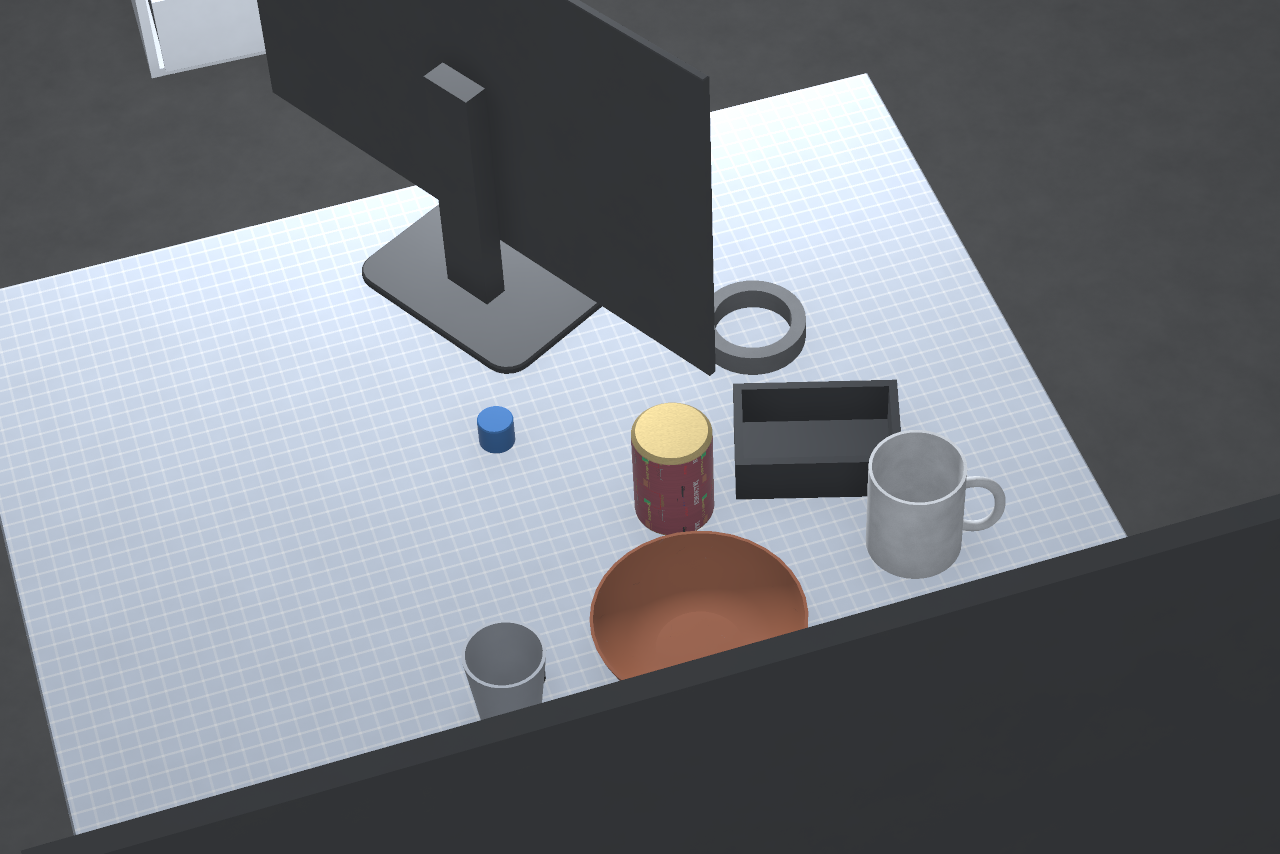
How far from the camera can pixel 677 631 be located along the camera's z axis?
2.655 meters

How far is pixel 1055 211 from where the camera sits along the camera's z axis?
4087mm

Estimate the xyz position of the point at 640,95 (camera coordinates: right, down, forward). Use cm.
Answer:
(0.0, -28.6, 255.4)

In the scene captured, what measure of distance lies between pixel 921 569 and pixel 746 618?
0.166 m

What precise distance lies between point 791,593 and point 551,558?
0.764ft

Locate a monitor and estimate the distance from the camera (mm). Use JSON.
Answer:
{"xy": [518, 164], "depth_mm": 2769}

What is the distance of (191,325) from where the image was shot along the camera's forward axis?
9.605ft

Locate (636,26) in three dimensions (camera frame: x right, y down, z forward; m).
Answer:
(-0.005, -0.591, 4.367)

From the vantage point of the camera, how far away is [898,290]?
9.601 ft

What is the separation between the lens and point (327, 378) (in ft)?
9.433

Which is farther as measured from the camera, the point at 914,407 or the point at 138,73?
the point at 138,73

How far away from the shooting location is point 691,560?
2679 mm

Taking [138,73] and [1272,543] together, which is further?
[138,73]

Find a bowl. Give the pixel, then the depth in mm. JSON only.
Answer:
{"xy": [691, 601], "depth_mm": 2675}

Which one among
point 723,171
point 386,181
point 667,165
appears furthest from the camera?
point 386,181

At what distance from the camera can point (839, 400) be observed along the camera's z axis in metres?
2.793

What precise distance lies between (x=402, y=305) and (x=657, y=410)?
361 millimetres

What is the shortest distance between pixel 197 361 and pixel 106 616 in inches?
12.44

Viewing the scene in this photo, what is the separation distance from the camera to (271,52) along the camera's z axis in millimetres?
2980
